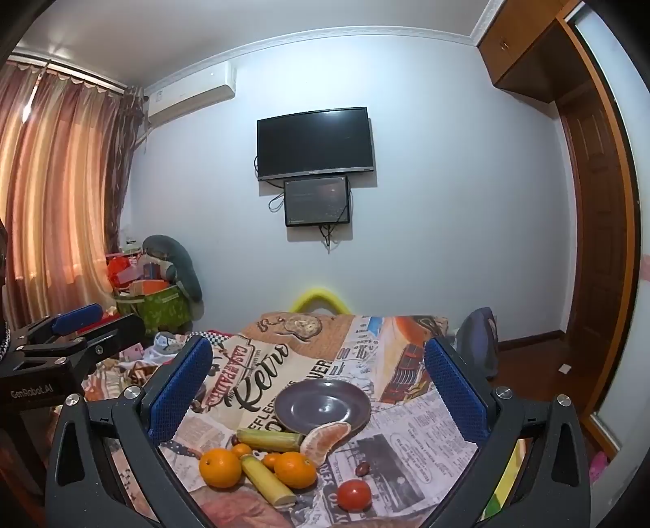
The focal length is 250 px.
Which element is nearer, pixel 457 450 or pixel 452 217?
pixel 457 450

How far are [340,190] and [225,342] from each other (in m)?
1.078

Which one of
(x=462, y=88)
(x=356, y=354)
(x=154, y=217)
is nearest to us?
(x=356, y=354)

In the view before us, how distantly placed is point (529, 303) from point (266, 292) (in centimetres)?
197.3

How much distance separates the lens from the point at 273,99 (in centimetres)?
145.9

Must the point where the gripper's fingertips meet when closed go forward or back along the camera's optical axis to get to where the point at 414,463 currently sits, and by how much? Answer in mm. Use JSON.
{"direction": "forward", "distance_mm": 161}

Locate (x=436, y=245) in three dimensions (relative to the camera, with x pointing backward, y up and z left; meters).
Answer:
(-1.454, 0.149, -0.744)

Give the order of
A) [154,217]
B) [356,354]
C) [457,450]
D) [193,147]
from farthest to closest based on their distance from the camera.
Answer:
[154,217]
[193,147]
[356,354]
[457,450]

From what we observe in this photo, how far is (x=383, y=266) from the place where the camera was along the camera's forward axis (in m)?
1.529

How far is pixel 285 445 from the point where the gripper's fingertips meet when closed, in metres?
0.333

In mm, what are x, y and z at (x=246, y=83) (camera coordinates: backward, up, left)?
(-1460, 1404, 534)

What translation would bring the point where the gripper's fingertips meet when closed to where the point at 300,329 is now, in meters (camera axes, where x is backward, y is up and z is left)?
(-0.684, -0.161, 0.056)

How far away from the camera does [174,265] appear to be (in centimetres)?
157.9

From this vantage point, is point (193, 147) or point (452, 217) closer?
point (452, 217)

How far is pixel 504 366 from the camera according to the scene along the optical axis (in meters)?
1.270

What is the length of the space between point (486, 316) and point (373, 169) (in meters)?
1.146

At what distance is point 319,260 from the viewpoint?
1589 millimetres

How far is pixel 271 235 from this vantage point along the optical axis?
5.289 feet

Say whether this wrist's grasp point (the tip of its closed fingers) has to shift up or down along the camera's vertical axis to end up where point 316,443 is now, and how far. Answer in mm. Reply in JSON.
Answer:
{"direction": "down", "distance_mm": 241}

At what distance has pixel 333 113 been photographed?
1362mm

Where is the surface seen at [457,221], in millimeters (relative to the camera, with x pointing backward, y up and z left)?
(-1406, 306, -889)

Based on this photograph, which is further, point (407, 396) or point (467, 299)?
point (467, 299)

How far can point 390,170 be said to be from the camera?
4.689ft

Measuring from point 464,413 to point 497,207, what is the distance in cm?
177.6

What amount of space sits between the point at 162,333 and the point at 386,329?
0.809m

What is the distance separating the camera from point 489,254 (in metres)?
1.398

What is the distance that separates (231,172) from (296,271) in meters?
0.828
